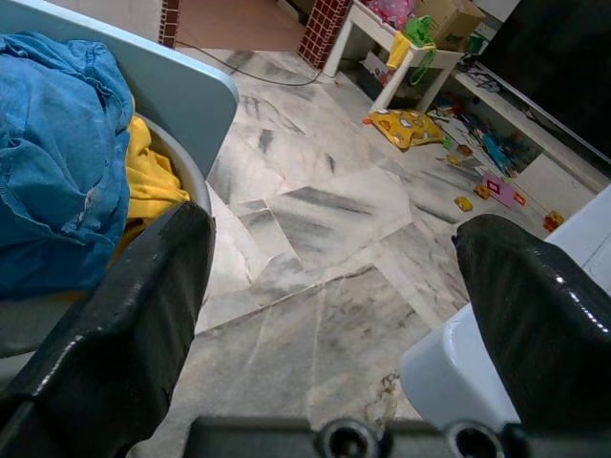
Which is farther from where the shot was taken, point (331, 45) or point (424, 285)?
point (331, 45)

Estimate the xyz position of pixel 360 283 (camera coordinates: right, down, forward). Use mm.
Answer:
(164, 172, 1142)

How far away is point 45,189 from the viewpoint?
0.808 ft

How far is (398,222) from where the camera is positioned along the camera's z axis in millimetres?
1404

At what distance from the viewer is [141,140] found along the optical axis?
1.201ft

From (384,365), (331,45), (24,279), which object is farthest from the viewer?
(331,45)

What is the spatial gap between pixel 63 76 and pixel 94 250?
14.9 cm

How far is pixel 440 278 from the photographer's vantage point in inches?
50.93

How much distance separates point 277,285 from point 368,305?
0.885 feet

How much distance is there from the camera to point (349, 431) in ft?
0.185

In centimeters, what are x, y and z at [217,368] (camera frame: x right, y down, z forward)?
(-18.8, 30.8, 83.2)

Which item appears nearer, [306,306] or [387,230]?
[306,306]

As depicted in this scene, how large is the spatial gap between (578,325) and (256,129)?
1447 mm

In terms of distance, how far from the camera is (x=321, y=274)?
3.646ft

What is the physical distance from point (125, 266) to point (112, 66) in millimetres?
389

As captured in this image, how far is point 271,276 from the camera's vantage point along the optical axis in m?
1.040

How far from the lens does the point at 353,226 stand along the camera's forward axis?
1.296m

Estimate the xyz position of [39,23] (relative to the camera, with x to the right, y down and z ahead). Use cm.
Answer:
(-26.0, -19.9, 38.2)

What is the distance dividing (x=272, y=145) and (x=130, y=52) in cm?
101.5

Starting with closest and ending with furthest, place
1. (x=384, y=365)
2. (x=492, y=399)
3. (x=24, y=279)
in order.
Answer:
(x=492, y=399) → (x=24, y=279) → (x=384, y=365)

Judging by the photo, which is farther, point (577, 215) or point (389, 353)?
point (389, 353)

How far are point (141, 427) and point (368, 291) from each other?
109.8 cm

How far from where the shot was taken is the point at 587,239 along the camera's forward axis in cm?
33.8
